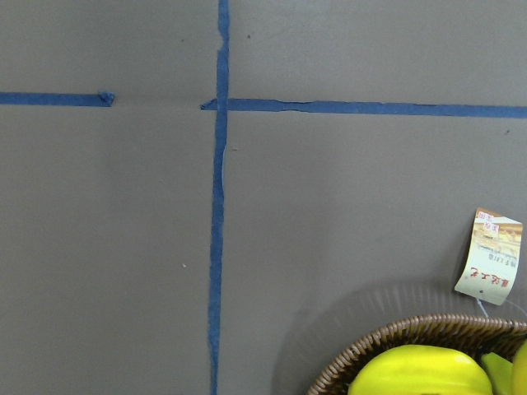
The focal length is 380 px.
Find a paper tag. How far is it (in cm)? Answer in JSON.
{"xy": [489, 273], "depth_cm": 30.8}
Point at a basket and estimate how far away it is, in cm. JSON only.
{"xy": [474, 335], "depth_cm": 28.5}
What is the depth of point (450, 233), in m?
0.32
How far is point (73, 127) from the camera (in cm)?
31.0
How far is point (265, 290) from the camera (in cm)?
31.2
